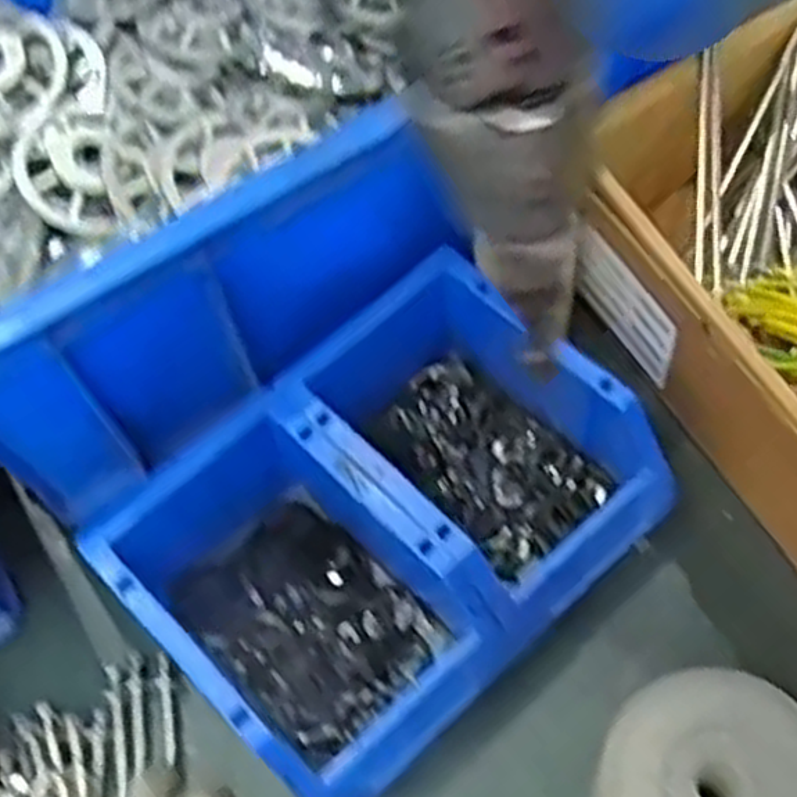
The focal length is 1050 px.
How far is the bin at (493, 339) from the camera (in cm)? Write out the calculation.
Endpoints: (354, 318), (615, 562)
Physical span ≈ 16.4 cm
Span in pixels = √((615 - 354)² + (562 - 318)²) = 357 px
Depth = focal length · physical span / span in pixels = 1050 · 16.4 / 357 = 48.2 cm
